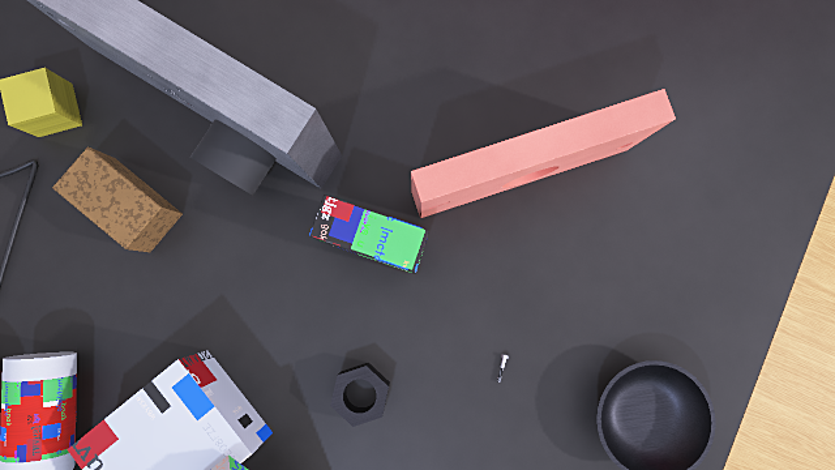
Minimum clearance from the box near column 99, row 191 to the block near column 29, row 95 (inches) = 1.5
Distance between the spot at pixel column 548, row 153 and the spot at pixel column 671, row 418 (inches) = 9.0
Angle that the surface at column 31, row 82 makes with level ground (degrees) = 0
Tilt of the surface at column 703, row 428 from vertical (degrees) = 26
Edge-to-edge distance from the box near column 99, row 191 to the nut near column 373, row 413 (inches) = 6.8
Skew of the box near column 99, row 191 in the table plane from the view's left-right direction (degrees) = 39
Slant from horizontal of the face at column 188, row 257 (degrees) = 0
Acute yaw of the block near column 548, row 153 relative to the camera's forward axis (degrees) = 69
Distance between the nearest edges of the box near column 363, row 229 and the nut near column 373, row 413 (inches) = 3.0
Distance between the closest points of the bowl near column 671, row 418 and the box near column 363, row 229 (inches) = 6.3
